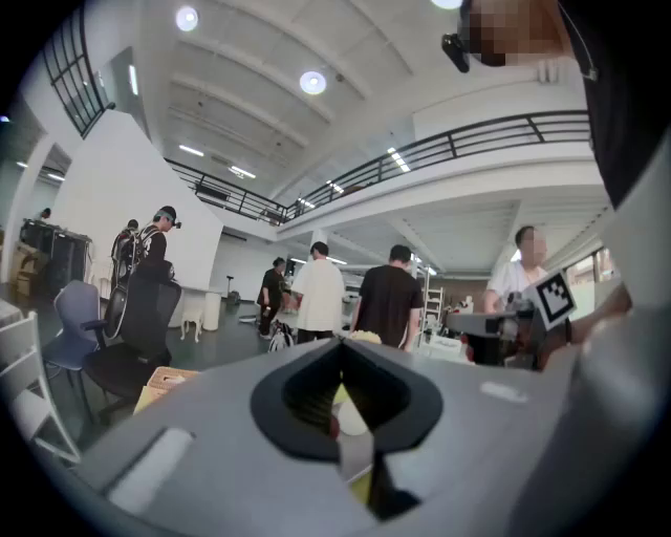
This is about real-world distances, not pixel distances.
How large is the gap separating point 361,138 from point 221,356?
5.454 metres

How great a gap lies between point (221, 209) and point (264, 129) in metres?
3.095

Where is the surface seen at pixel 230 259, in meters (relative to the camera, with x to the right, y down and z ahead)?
(-3.511, -0.172, 4.646)

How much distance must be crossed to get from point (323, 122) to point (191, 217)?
467.9 cm

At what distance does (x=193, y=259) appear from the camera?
224.4cm

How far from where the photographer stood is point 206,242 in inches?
95.86

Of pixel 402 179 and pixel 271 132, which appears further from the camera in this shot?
pixel 271 132

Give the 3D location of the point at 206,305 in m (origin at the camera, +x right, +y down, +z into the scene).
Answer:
(-2.232, 0.701, 2.212)

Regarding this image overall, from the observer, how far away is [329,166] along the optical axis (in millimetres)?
5252

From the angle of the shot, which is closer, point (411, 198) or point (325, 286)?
point (325, 286)

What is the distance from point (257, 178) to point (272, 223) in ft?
10.936

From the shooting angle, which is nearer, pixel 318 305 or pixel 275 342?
pixel 318 305

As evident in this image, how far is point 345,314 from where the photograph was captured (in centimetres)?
253.9

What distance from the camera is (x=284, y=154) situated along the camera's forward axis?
17.191 feet

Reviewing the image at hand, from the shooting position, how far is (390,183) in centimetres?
209.4

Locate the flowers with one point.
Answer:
(363, 337)

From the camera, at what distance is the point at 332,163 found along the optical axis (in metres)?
5.098

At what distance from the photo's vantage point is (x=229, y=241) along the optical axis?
4.595m
